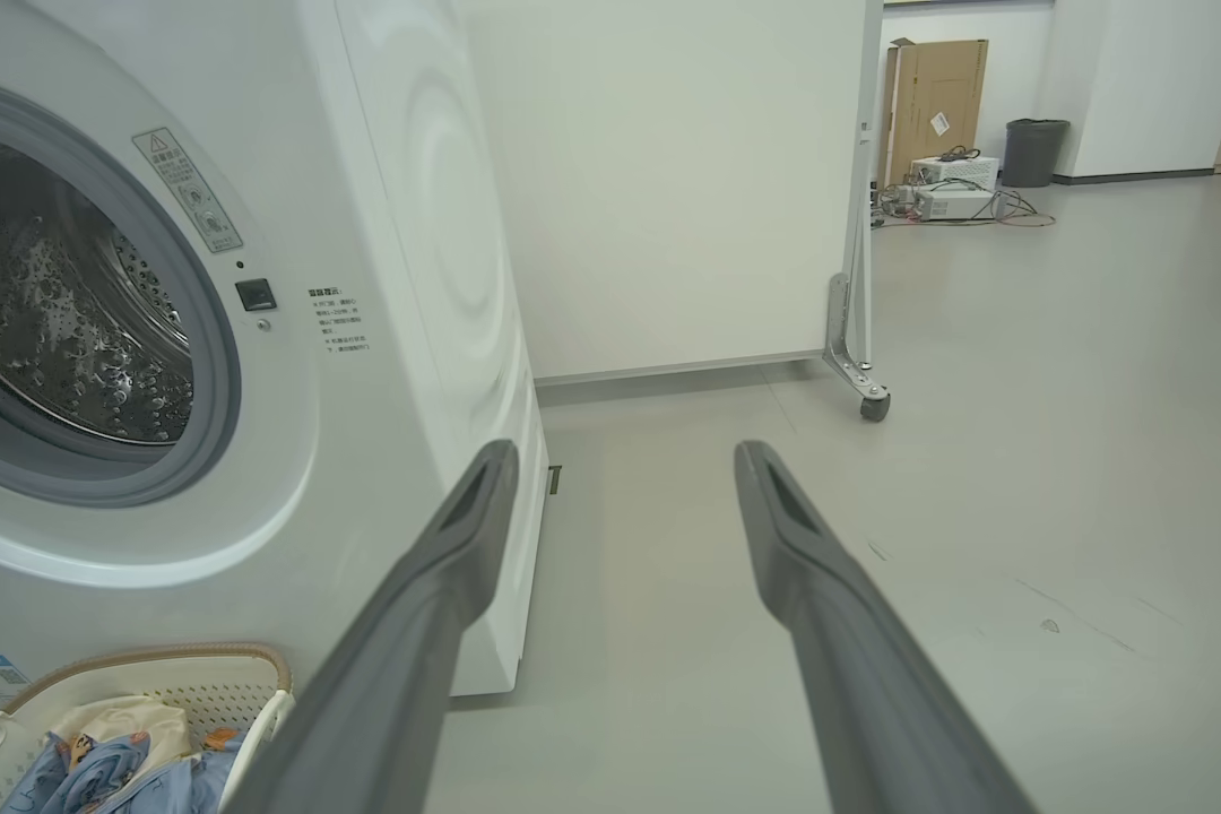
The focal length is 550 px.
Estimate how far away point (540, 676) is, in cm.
62.8
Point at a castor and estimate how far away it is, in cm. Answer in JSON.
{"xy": [873, 404], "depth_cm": 98.0}
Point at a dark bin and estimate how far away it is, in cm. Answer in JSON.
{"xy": [1036, 150], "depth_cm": 243.4}
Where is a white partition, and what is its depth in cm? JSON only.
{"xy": [672, 170], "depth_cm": 91.1}
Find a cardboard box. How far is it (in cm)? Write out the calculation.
Location: (938, 103)
Opposite edges: (892, 110), (978, 113)
Span in pixels = sqrt((978 - 892)^2 + (113 - 110)^2) = 86 px
Physical span ≈ 40.4 cm
Depth = focal length * physical span / span in pixels = 550 * 40.4 / 86 = 258.4 cm
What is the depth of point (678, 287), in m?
1.016
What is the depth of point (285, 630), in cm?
51.8
